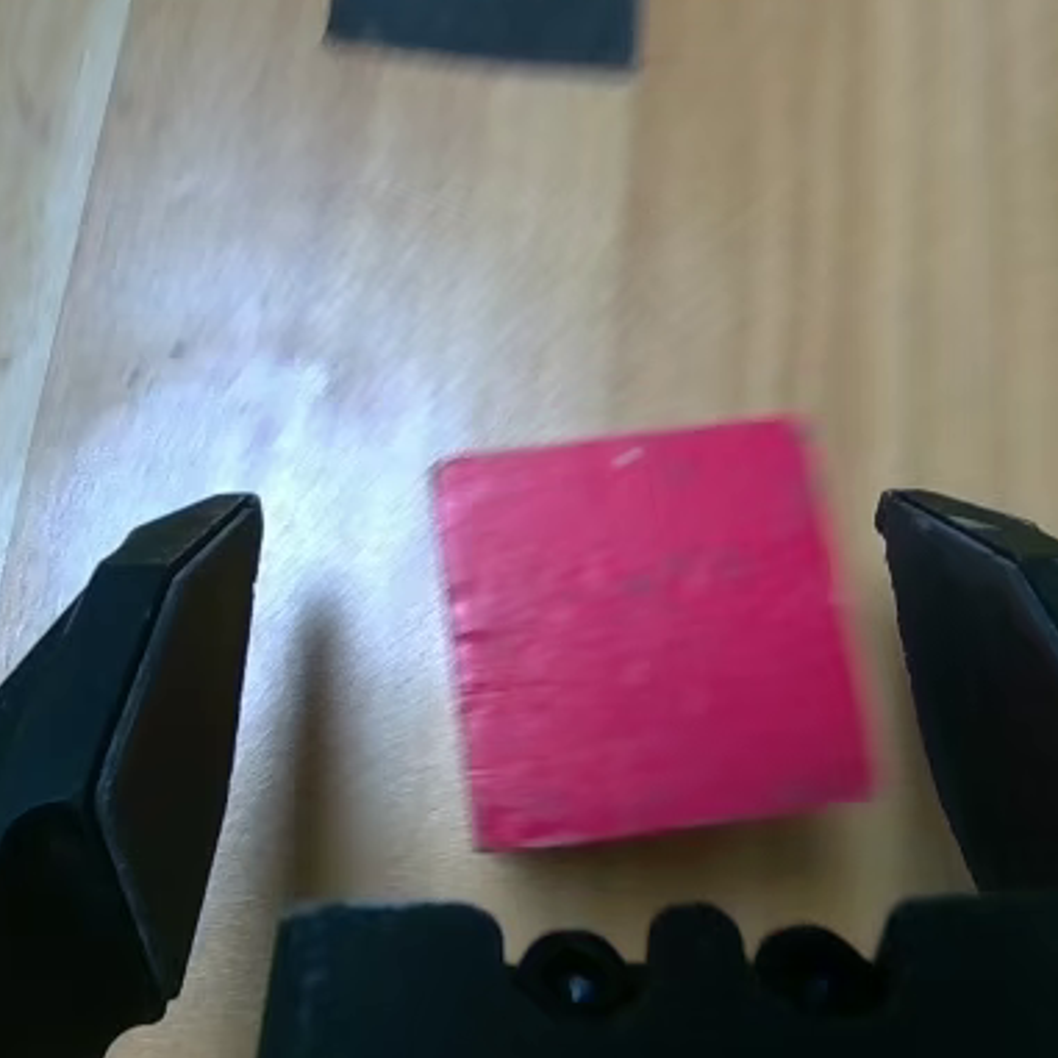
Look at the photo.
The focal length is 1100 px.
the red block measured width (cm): 3.8
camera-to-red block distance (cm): 10.4
